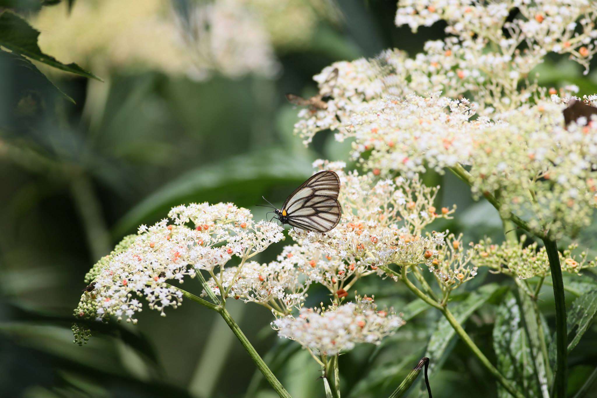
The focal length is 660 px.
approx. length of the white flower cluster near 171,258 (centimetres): 11.5
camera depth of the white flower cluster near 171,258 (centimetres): 34.6
